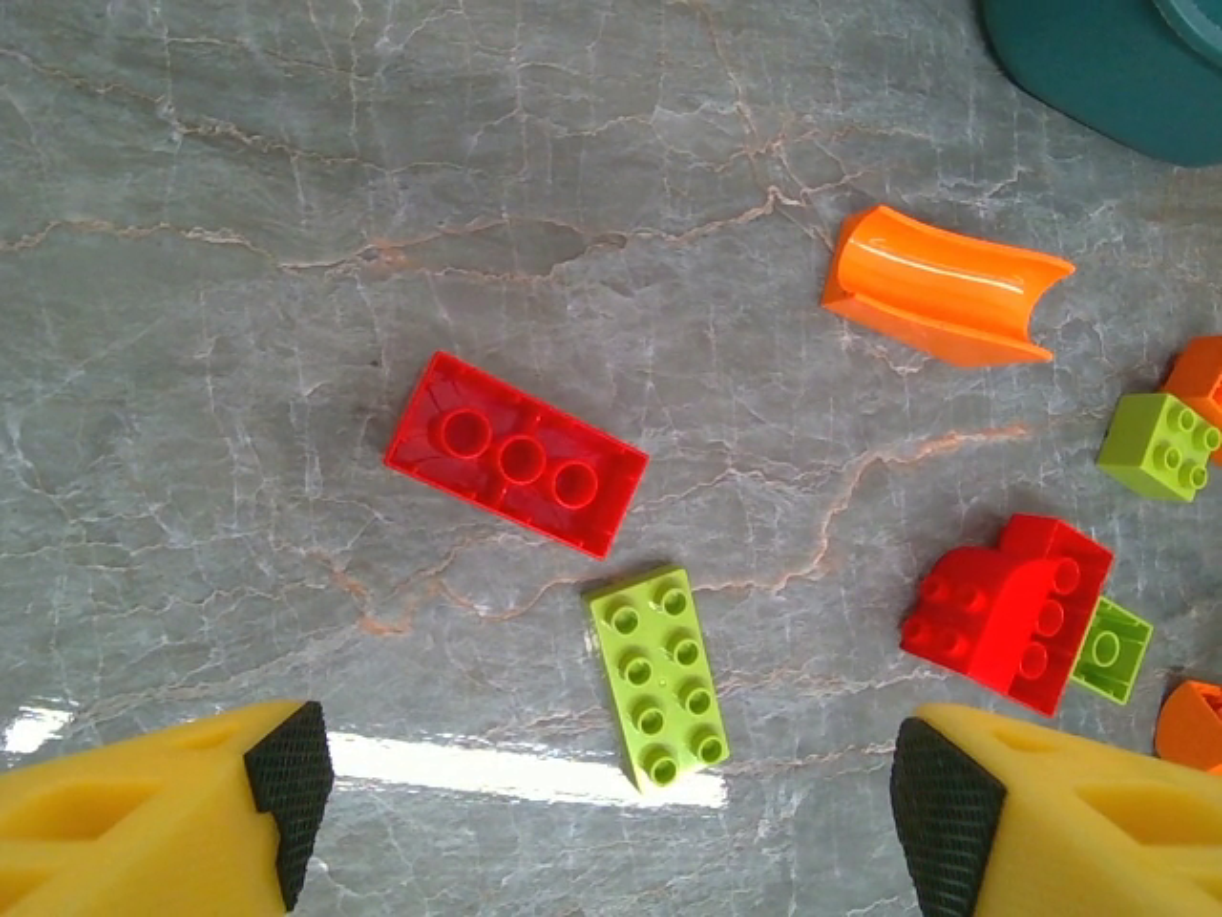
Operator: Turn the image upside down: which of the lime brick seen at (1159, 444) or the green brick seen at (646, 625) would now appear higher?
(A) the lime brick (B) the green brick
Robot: B
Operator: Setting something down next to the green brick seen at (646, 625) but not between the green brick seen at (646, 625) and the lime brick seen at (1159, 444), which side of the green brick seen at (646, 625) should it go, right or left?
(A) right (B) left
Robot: B
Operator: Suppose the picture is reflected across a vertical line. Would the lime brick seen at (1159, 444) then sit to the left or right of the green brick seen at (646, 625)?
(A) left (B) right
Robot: A
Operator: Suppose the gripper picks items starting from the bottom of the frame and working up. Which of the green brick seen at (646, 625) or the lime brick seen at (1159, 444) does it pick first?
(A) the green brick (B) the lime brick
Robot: A
